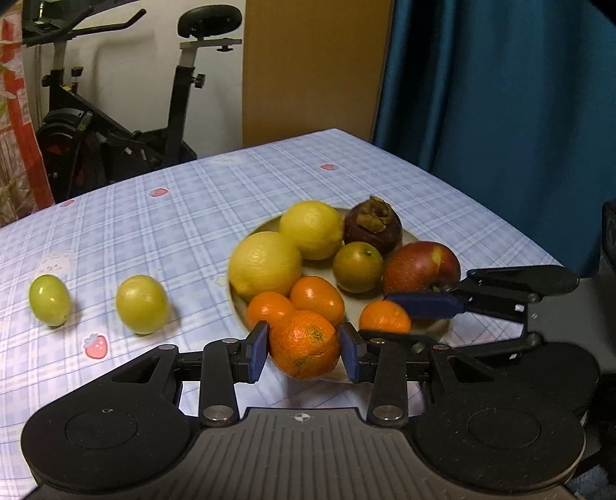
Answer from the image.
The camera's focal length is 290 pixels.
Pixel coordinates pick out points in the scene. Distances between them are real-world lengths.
The straight-line distance between point [353, 195] and point [470, 160] is 10.7 in.
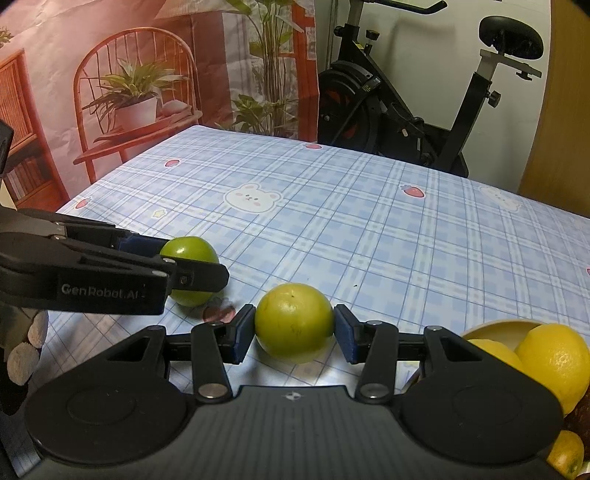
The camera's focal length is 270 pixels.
The straight-line distance between point [401, 172] and point [365, 147] is 32.6 in.
